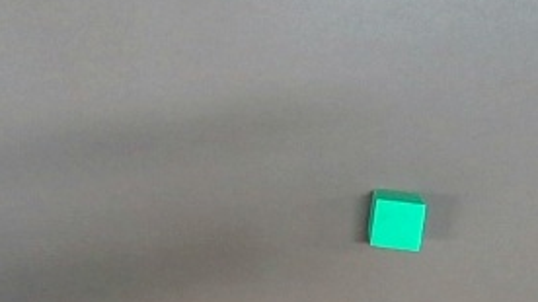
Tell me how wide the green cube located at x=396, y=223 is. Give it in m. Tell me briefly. Close to 0.038 metres.
